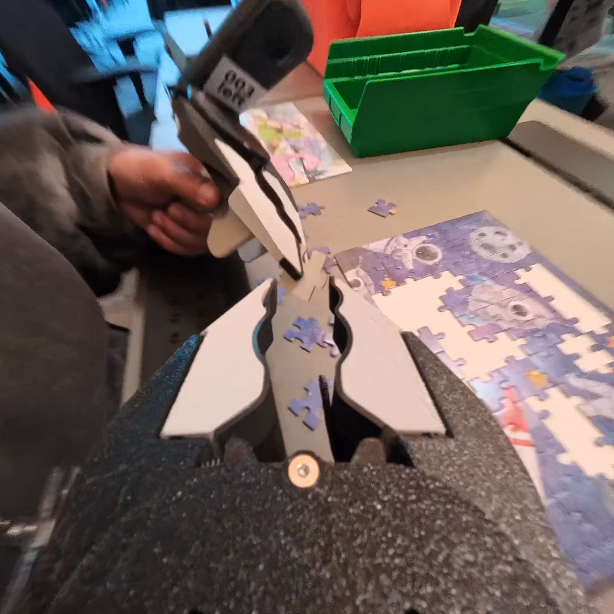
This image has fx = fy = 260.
Estimate the camera's range to pixel (537, 212). Answer in cm. Number only. 33
Depth comparison between pixel (139, 194) and pixel (461, 90): which is farther? pixel (461, 90)
Who's closer to the camera, pixel (387, 212) or pixel (582, 304)? pixel (582, 304)
does the camera sit more than 40 cm from pixel (520, 438)
True or false? False
